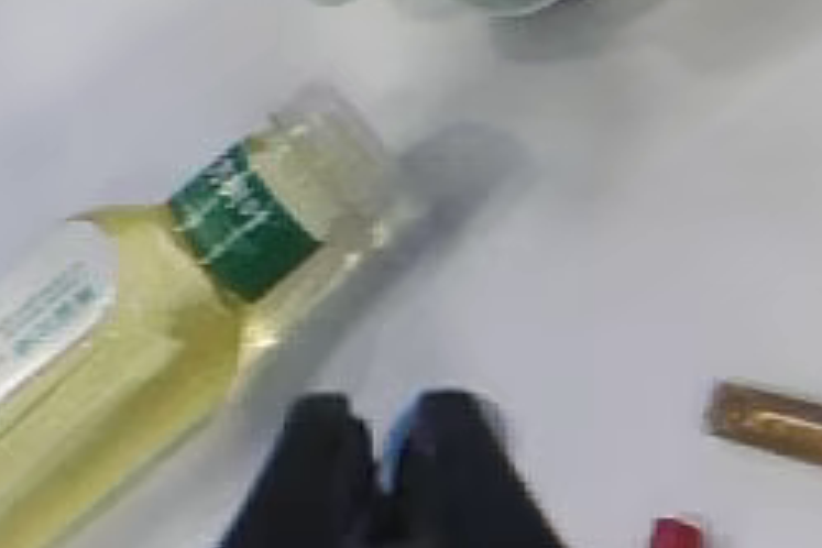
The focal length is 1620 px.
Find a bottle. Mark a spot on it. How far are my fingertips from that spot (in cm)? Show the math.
Where the fingertips would meet: pixel (374, 443), depth ≈ 12.1 cm
Bottle: pixel (41, 397), depth ≈ 47.3 cm
Ahead = object depth - fingertip depth = 47.3 - 12.1 = 35.2 cm
Right of the fingertips ≈ -10.1 cm
Down from the fingertips ≈ 6.0 cm
Distance = √(ahead² + right² + down²) = √(35.2² + (-10.1)² + 6.0²) = 37.1 cm
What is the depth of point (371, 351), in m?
0.483
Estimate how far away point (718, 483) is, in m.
0.404
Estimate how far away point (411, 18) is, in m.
0.552
